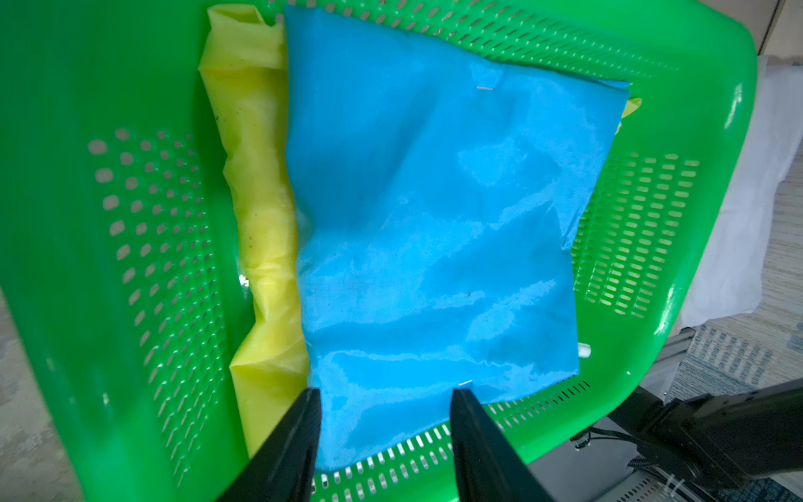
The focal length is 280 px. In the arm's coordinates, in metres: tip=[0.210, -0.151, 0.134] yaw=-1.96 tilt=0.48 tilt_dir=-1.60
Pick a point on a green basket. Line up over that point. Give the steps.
Green basket: at (121, 279)
Going straight down, the gripper lands at: (339, 309)
Offset right in the image ≈ -0.075 m
Offset up in the image ≈ 0.041 m
Image right, in the arm's axes = (cos(yaw), sin(yaw)) = (cos(-1.96), sin(-1.96)) = (-0.379, -0.925)
Image up, in the arm's axes = (-sin(yaw), cos(yaw)) = (0.925, -0.379)
Move = offset right * image right + offset up * image up = -0.075 * (-0.379, -0.925) + 0.041 * (0.925, -0.379) = (0.066, 0.054) m
Target = tip + move = (0.210, -0.151) + (0.066, 0.054) = (0.276, -0.097) m
Distance to move = sqrt(0.066^2 + 0.054^2) = 0.085 m
Already lined up (within 0.02 m)? 0.085 >= 0.02, so no
